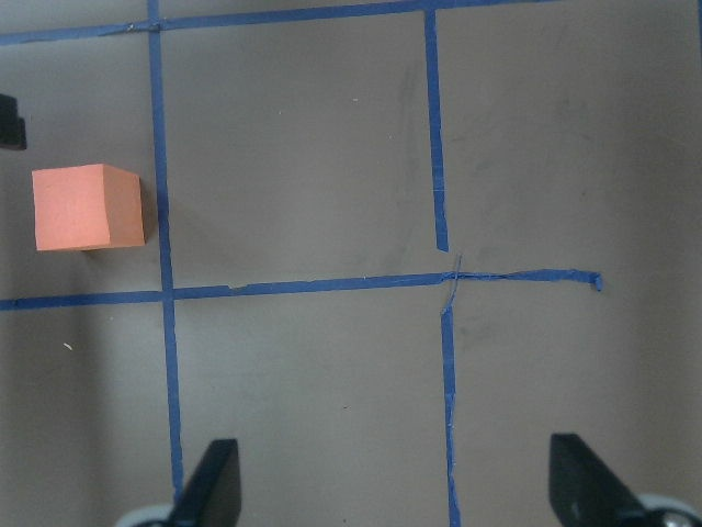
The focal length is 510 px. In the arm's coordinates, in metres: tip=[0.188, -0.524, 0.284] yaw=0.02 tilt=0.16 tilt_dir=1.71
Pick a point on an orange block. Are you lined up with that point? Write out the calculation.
Orange block: pixel (86, 205)
Spot straight below the gripper: (377, 348)
Error right in the picture ~ -0.222 m
Error up in the picture ~ 0.119 m
Picture right, in the arm's axes = (cos(yaw), sin(yaw)) = (cos(0.02), sin(0.02)) = (1.000, 0.020)
Picture up, in the arm's axes = (-sin(yaw), cos(yaw)) = (-0.020, 1.000)
Move = error right * picture right + error up * picture up = -0.222 * (1.000, 0.020) + 0.119 * (-0.020, 1.000) = (-0.224, 0.115) m
Target = tip + move = (0.188, -0.524) + (-0.224, 0.115) = (-0.036, -0.409) m
Length of the move = sqrt((-0.224)**2 + 0.115**2) = 0.252 m
Lined up (within 0.02 m)? 0.252 >= 0.02, so no
